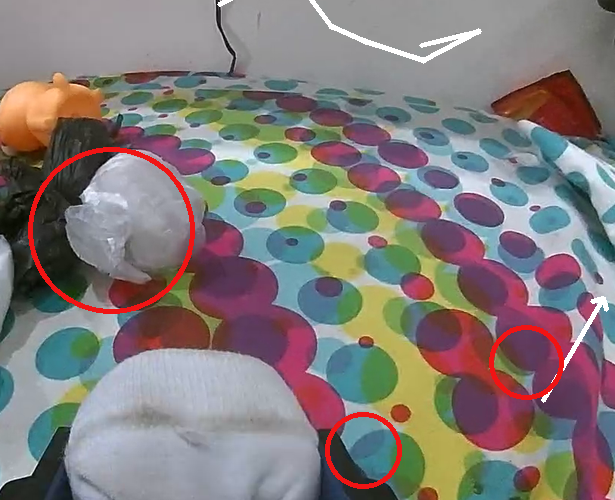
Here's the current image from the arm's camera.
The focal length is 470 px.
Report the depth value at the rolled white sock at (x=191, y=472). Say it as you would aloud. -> Eight centimetres.
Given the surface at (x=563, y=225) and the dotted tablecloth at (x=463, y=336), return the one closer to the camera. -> The dotted tablecloth at (x=463, y=336).
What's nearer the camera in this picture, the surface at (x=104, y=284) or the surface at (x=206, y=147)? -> The surface at (x=104, y=284).
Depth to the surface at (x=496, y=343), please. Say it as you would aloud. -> Seventeen centimetres.
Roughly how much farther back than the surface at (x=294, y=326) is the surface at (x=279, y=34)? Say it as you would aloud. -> Sixteen centimetres.
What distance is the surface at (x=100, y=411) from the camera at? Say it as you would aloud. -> Eight centimetres.
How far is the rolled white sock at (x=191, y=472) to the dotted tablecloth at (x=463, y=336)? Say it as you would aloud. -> Twelve centimetres.
